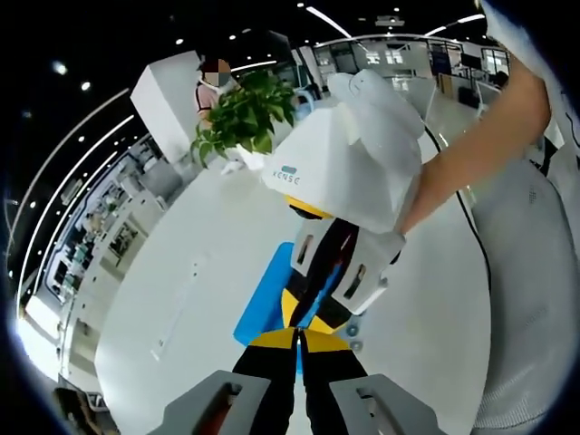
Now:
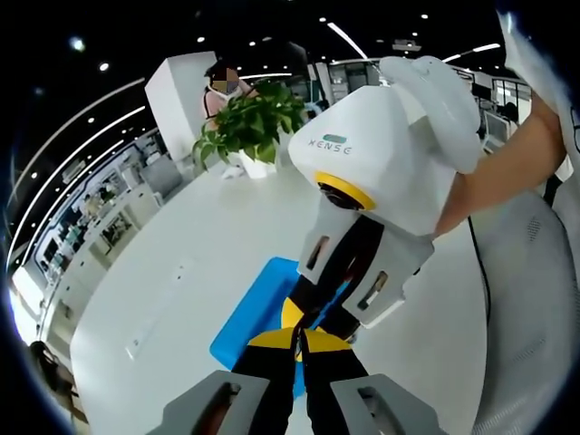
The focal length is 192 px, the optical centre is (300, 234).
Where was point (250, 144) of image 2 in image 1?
[246, 137]
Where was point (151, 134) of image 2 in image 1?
[144, 141]
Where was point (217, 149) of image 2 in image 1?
[214, 146]
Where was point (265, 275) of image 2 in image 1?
[276, 261]
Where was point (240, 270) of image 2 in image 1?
[252, 259]
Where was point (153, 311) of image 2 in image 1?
[173, 311]
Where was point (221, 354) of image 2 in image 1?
[245, 338]
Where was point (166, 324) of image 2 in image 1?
[187, 321]
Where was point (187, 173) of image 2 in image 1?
[186, 173]
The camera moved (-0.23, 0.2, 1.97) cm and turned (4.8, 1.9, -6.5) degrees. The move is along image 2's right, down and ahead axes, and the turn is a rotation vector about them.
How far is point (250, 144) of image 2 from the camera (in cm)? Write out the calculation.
Same point in image 1: (246, 137)
Lens distortion: too large to triangulate
Depth by eye ≈ 53.1 cm
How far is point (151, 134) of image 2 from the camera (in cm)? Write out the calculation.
Same point in image 1: (144, 141)
Lens distortion: too large to triangulate
Depth by eye ≈ 326.3 cm
